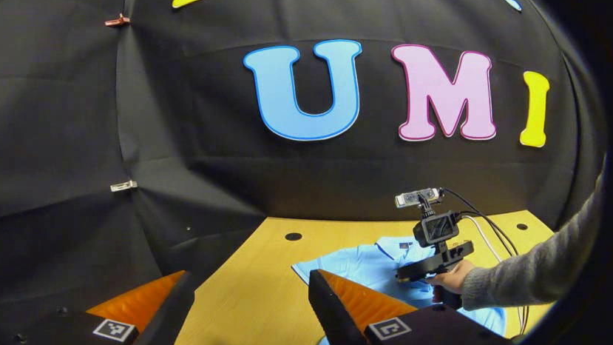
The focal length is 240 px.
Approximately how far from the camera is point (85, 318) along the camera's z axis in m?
0.046

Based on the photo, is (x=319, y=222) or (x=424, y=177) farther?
(x=319, y=222)

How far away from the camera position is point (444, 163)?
65.0cm

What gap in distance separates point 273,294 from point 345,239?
317 millimetres

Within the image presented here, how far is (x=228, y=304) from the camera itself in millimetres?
408

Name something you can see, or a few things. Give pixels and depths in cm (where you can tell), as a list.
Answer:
- grey sleeve (532, 271)
- bench (252, 326): 35.5 cm
- shirt (362, 262): 58.5 cm

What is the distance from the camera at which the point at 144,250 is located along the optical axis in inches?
25.57

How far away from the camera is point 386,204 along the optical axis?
30.07 inches

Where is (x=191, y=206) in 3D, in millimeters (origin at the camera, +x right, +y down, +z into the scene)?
(-393, 136, 738)

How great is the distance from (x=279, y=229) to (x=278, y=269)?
0.744 feet

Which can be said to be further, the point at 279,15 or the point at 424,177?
the point at 424,177

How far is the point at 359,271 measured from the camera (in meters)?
0.544

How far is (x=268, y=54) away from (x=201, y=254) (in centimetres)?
80.9

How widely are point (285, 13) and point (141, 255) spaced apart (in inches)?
40.31

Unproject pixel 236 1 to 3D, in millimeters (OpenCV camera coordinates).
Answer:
(-176, -617, 543)

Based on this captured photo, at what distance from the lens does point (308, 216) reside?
2.730ft

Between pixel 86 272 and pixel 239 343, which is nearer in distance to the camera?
pixel 239 343

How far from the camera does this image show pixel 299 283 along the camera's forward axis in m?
0.497
